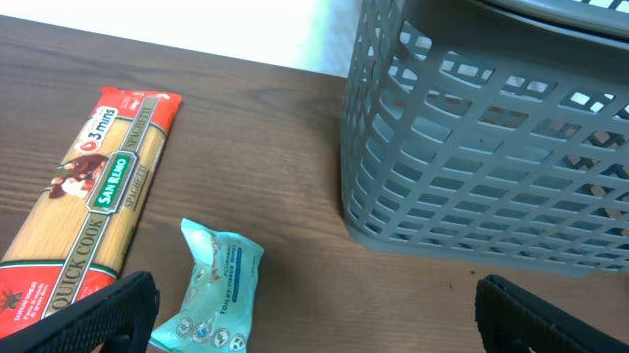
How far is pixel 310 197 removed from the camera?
39.4cm

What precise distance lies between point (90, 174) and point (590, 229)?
0.47 metres

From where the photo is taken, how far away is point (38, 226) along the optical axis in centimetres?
27.5

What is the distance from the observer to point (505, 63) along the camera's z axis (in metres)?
0.16

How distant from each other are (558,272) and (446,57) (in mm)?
350

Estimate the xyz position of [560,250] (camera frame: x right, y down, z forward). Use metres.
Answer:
(0.245, 0.074, 0.318)

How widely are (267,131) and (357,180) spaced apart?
19.9 centimetres

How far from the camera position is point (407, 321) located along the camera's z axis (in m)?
0.32

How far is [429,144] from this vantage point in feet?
0.71

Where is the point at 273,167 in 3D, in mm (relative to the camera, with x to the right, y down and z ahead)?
(-51, -11, 414)

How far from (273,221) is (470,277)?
9.02 inches

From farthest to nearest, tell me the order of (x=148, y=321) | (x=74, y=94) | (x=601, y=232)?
(x=74, y=94) → (x=601, y=232) → (x=148, y=321)

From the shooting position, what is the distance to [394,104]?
216mm

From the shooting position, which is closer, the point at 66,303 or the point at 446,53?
the point at 446,53

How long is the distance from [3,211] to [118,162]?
0.360ft

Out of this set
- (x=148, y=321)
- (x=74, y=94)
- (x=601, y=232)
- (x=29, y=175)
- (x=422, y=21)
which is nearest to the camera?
(x=148, y=321)

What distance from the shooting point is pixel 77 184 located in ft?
1.00

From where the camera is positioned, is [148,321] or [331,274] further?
[331,274]

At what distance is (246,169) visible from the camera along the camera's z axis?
15.86 inches

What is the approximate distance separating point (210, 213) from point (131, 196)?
0.08 meters

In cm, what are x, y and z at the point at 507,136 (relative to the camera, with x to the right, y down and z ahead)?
(12.0, -2.5, 19.9)

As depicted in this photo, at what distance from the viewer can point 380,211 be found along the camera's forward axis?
0.951 feet

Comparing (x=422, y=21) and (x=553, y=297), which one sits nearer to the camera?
(x=422, y=21)
